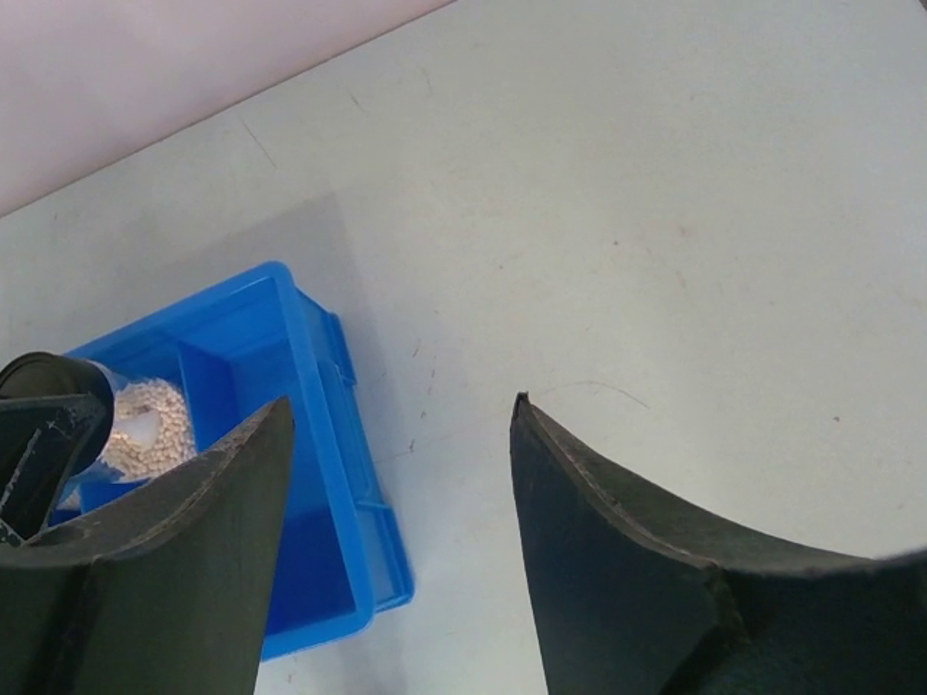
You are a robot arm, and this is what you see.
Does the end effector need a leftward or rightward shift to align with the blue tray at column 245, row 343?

left

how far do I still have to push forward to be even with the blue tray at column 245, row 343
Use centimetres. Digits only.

18.2

